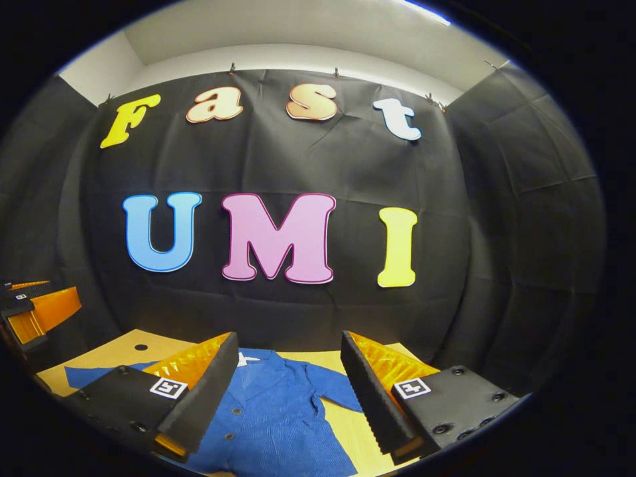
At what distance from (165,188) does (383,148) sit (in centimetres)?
86.8

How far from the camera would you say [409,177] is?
2.582ft

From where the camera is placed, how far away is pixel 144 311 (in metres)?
0.59

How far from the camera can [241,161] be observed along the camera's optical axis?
66.4 cm

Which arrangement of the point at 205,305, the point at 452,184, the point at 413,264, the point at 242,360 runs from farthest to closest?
the point at 452,184, the point at 413,264, the point at 205,305, the point at 242,360

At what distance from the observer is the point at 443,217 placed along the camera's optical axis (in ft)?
2.60

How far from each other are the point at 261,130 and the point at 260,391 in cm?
96.2

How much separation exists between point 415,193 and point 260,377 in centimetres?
91.9

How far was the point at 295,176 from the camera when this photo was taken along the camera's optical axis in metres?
0.69

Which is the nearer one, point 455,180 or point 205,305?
point 205,305

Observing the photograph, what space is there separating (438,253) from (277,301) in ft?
2.16

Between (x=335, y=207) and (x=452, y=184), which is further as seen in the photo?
(x=452, y=184)

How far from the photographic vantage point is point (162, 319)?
603 millimetres

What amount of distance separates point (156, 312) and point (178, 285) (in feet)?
0.63

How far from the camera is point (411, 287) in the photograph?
73.6cm

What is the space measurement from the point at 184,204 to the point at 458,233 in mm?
1107

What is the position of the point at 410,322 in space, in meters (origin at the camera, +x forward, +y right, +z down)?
(0.744, 0.387, 0.376)

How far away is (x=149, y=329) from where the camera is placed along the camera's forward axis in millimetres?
592

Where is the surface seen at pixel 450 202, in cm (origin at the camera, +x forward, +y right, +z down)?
(81.2, 60.6, -18.5)

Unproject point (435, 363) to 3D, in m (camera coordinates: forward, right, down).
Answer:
(0.738, 0.599, 0.665)

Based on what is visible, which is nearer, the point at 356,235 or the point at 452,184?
the point at 356,235

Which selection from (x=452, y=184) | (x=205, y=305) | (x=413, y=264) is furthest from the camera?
(x=452, y=184)

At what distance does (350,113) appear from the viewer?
2.580 feet
